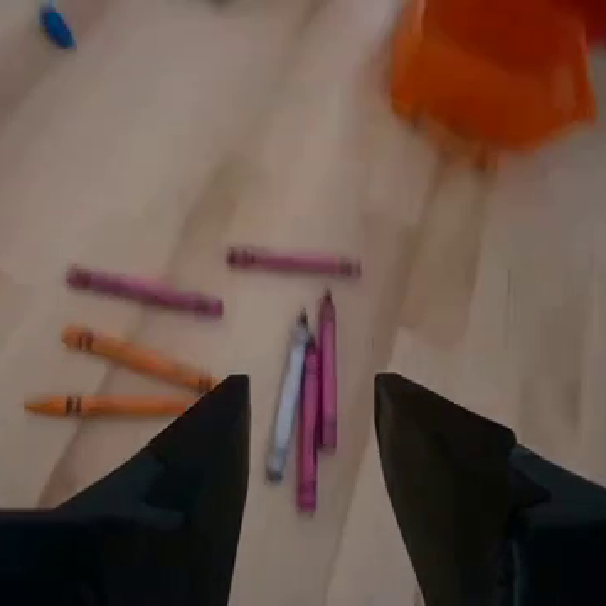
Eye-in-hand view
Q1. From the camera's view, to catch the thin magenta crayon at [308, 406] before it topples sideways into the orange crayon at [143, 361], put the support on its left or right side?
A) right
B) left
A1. B

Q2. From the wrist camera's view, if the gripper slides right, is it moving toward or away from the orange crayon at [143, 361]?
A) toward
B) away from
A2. B

